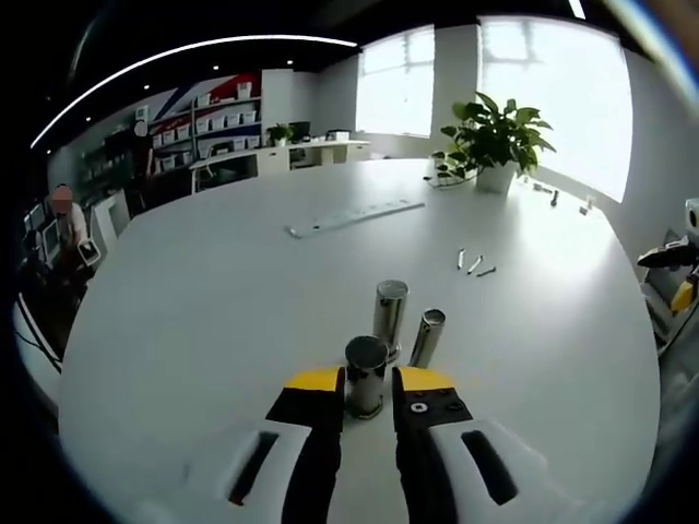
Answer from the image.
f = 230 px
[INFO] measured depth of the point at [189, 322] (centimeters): 17.9
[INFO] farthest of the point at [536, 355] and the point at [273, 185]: point at [273, 185]
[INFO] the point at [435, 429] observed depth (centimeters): 5.8
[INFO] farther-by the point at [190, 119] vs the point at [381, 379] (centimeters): 298.0
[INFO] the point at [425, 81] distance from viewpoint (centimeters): 239.6
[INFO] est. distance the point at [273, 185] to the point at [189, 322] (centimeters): 55.5
